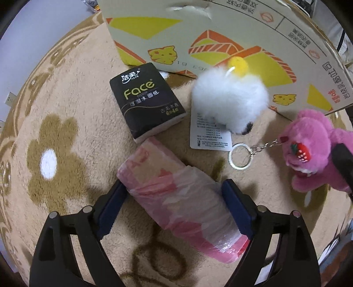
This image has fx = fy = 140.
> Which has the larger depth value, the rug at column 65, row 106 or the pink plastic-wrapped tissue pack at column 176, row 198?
The rug
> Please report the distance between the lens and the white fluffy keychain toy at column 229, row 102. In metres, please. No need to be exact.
0.08 metres
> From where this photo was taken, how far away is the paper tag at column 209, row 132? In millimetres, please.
120 millimetres
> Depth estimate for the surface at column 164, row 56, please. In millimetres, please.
104 millimetres
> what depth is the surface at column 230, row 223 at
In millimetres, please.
85 millimetres
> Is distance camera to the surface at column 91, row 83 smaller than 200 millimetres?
Yes
